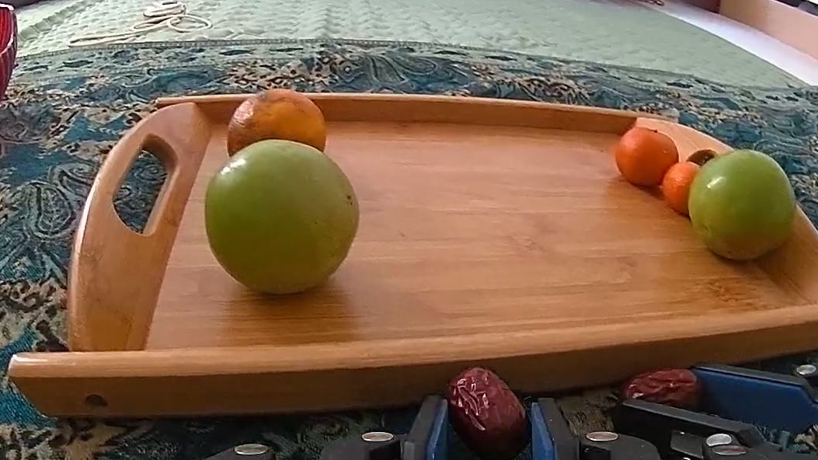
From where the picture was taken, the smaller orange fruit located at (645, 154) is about 34.2 cm away.
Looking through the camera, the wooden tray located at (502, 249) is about 27.0 cm away.
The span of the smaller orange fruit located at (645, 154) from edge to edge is 3.4 cm.
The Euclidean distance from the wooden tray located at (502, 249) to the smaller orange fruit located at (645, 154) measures 13.0 cm.
